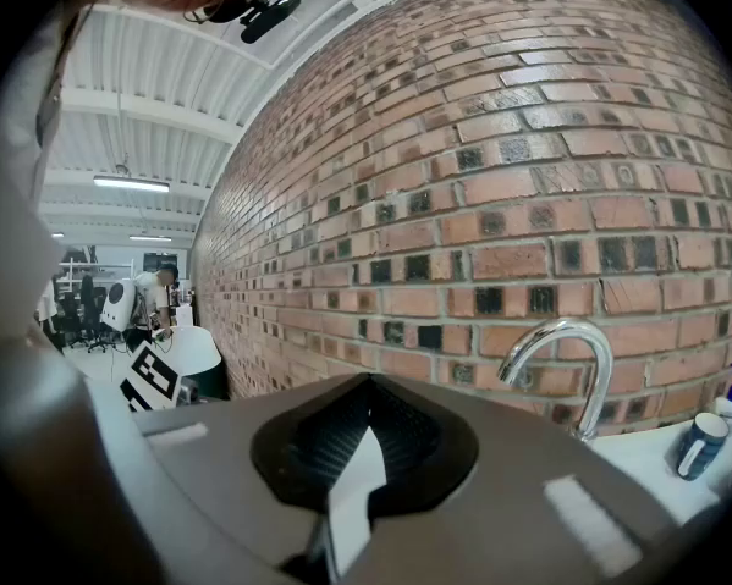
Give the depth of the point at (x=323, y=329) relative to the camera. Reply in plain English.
From the viewpoint of this photo, the point at (x=323, y=329) is 0.485 m away.

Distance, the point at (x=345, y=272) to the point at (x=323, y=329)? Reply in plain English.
The direct distance between the point at (x=345, y=272) and the point at (x=323, y=329) works out to 0.169 m.

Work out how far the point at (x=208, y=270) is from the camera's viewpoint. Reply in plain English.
The distance between the lens and the point at (x=208, y=270) is 1.797 m.

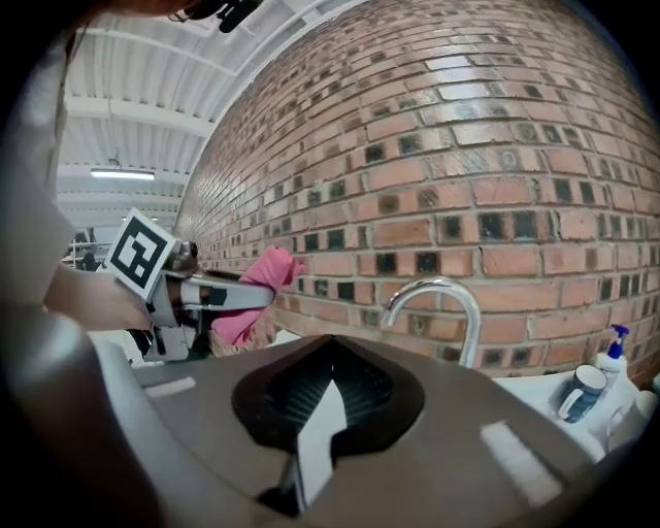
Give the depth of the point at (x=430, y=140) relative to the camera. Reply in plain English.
From the viewpoint of this photo, the point at (x=430, y=140) is 0.229 m away.

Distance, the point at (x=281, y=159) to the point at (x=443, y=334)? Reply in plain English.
The direct distance between the point at (x=281, y=159) and the point at (x=443, y=334) works out to 0.667 m.

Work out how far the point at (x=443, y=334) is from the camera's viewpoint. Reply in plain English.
The distance between the lens and the point at (x=443, y=334) is 0.244 m.

